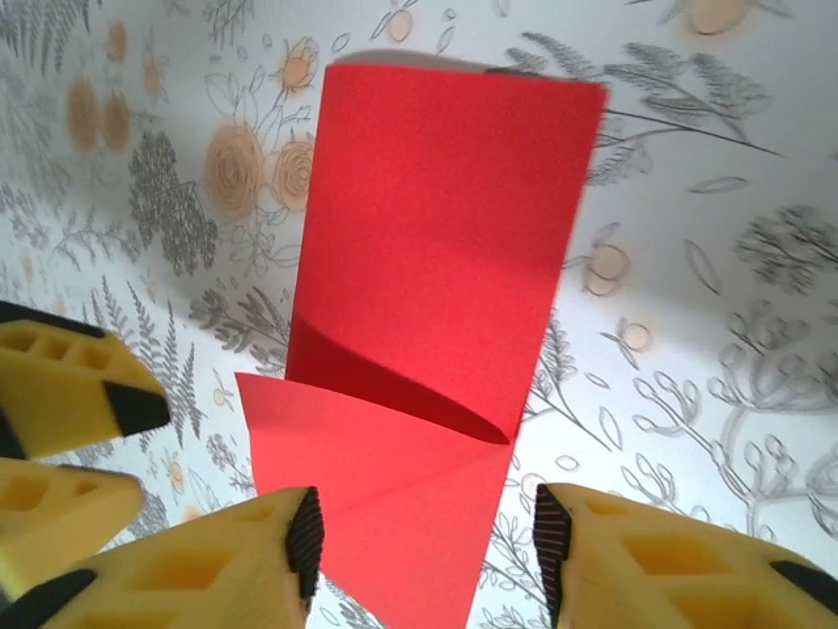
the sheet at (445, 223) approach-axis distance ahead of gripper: 8 centimeters
